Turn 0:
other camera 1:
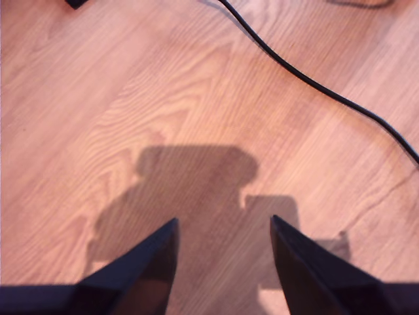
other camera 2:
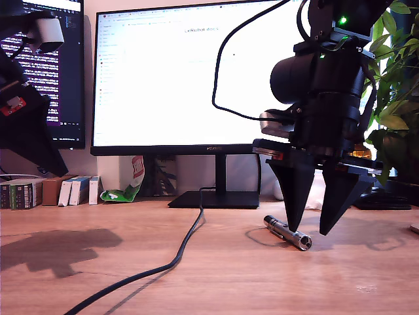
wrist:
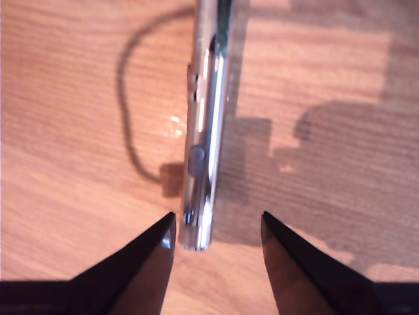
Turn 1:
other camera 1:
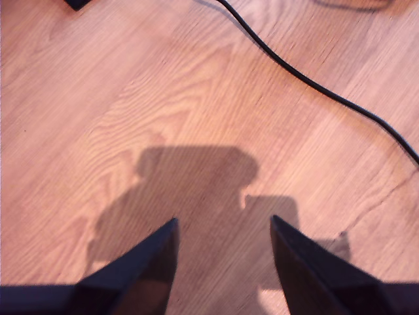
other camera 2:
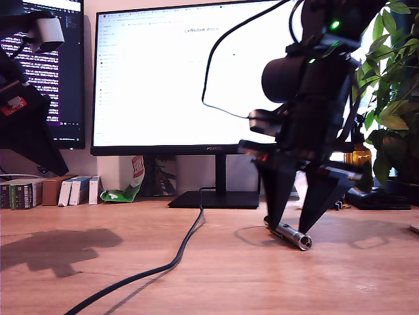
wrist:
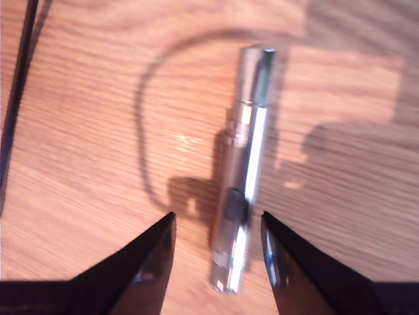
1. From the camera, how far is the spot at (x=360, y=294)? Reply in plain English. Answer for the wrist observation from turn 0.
The scene depth at the spot at (x=360, y=294) is 0.059 metres.
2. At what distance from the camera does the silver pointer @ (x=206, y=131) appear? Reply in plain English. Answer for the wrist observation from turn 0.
Looking through the camera, the silver pointer @ (x=206, y=131) is about 0.125 metres away.
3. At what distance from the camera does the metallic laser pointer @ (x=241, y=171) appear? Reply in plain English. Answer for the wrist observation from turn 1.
By my estimate, the metallic laser pointer @ (x=241, y=171) is 0.128 metres from the camera.
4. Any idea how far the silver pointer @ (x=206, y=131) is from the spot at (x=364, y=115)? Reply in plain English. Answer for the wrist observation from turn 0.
A straight line from the silver pointer @ (x=206, y=131) to the spot at (x=364, y=115) would be 0.066 metres long.
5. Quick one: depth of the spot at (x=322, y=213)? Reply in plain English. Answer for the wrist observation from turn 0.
From the lens, the spot at (x=322, y=213) is about 0.140 metres away.
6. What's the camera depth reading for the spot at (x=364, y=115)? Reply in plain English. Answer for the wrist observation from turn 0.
The estimated depth of the spot at (x=364, y=115) from the camera is 0.125 metres.
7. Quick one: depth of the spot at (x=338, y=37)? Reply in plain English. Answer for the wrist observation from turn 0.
The camera's distance to the spot at (x=338, y=37) comes out to 0.118 metres.
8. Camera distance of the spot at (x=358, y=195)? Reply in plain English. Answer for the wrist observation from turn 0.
The spot at (x=358, y=195) appears at a camera distance of 0.134 metres.
